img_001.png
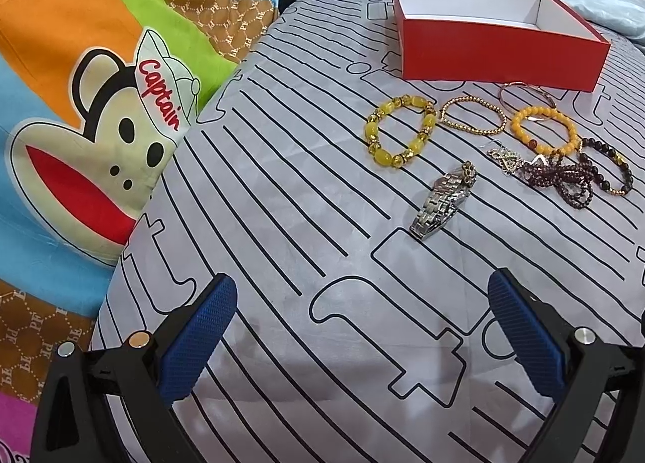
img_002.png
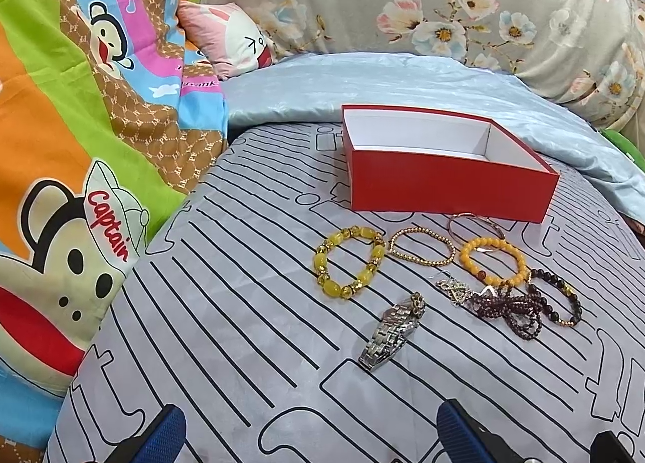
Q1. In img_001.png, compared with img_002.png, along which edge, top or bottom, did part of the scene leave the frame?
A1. top

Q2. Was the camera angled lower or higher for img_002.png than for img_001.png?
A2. higher

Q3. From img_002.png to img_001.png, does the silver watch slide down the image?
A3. no

